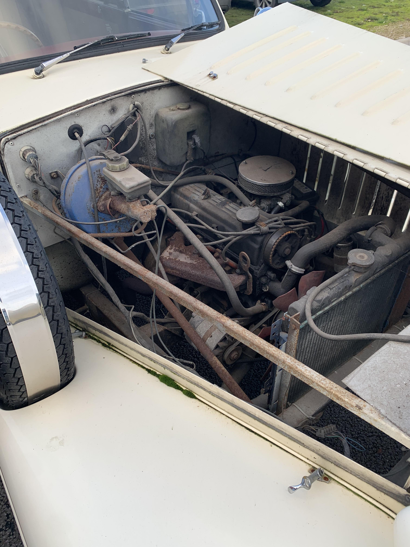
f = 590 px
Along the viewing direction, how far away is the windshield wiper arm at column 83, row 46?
2134 mm from the camera.

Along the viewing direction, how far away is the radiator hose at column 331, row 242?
1830 mm from the camera.

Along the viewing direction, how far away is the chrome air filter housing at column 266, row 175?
2021 mm from the camera.

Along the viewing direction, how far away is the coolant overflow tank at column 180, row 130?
2108 mm from the camera.

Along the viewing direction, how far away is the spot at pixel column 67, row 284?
2166 mm from the camera.

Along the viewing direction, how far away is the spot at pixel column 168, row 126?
2085 mm from the camera.

